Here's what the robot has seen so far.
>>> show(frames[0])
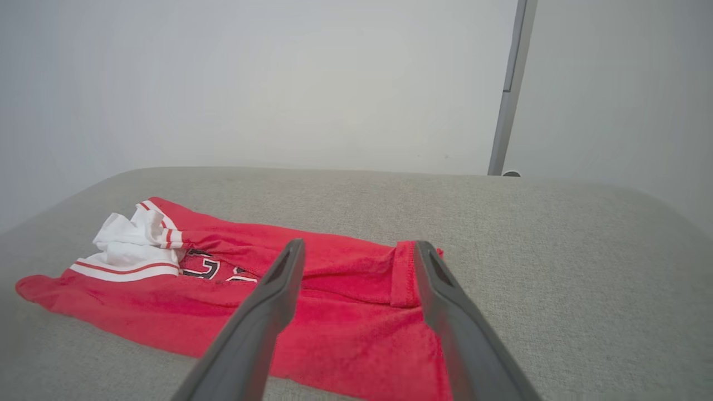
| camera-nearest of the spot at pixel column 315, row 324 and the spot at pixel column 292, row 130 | the spot at pixel column 315, row 324 |
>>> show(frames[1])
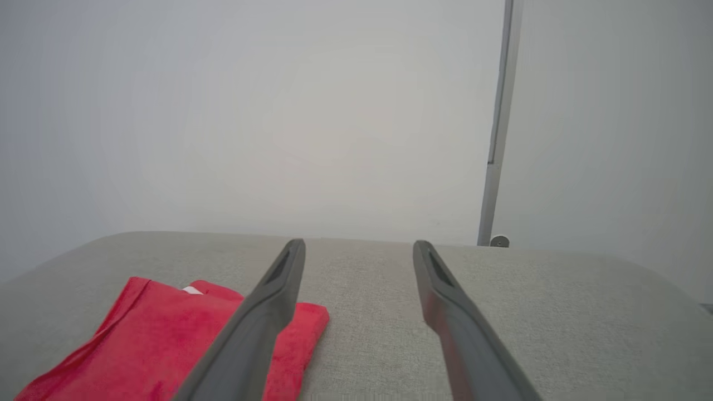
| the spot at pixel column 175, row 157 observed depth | 667 millimetres |
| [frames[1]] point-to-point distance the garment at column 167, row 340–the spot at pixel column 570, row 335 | 374 millimetres |
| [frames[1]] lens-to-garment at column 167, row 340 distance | 230 millimetres |
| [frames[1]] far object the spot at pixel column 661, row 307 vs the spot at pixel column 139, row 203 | the spot at pixel column 139, row 203 |
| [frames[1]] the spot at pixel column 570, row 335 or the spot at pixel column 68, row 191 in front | the spot at pixel column 570, row 335 |
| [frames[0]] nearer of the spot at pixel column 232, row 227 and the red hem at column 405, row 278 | the red hem at column 405, row 278 |
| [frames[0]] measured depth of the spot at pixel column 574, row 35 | 480 millimetres |
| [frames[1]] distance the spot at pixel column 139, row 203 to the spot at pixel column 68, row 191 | 215 millimetres |
